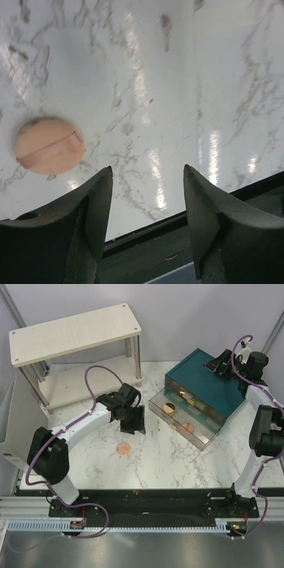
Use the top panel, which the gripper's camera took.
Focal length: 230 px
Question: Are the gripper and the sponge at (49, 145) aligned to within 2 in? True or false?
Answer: False.

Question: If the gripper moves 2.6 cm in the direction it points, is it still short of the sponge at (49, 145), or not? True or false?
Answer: True.

